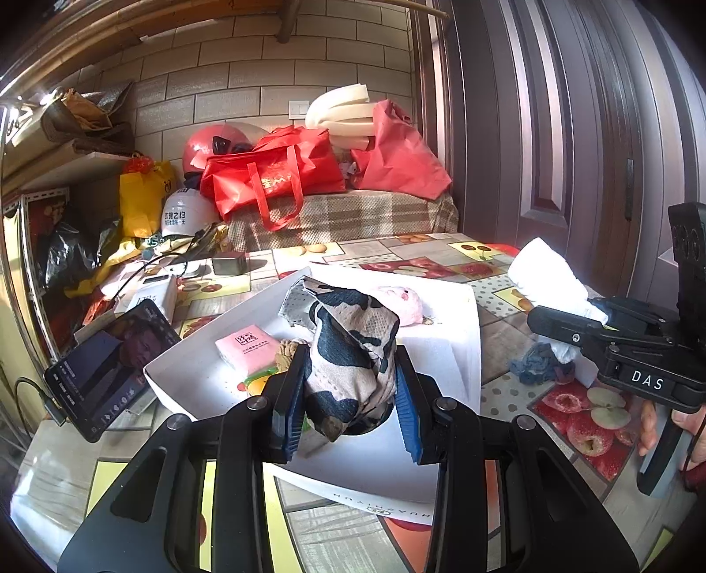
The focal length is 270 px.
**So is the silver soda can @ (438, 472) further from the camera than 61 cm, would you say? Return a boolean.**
Not in this picture.

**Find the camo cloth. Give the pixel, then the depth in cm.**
(348, 348), 9.4 cm

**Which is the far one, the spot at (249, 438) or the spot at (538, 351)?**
spot at (538, 351)

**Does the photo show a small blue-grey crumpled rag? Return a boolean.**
True

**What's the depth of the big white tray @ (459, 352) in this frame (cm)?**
26.7

